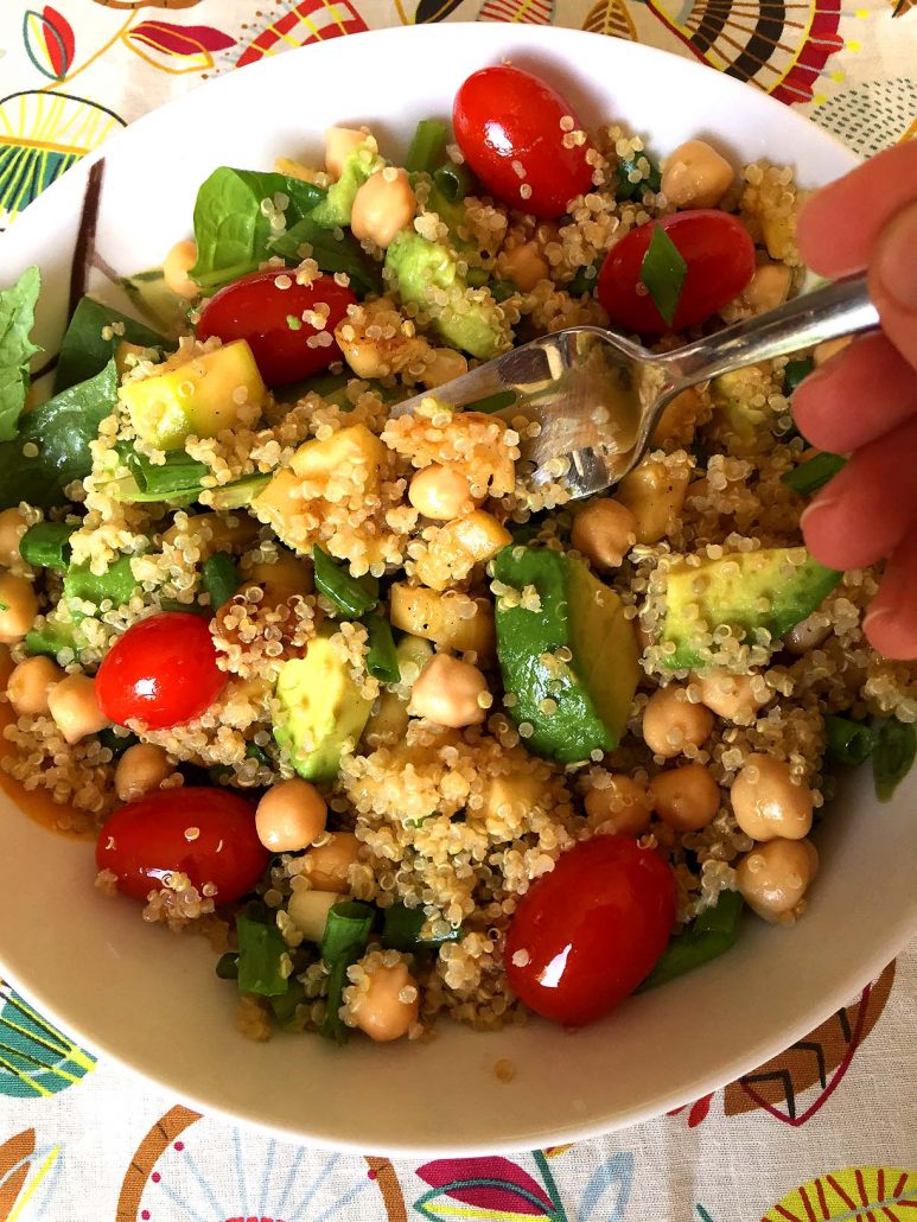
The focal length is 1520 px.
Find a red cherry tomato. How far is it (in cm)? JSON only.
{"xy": [591, 929], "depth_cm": 19.5}
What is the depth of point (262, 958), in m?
0.203
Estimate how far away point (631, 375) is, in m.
0.210
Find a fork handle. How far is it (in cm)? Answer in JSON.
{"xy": [779, 331], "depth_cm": 18.1}
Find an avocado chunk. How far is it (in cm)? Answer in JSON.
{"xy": [565, 654], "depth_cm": 20.0}
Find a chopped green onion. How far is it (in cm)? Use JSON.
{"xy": [342, 958], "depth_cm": 20.3}
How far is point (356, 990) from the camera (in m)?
0.199
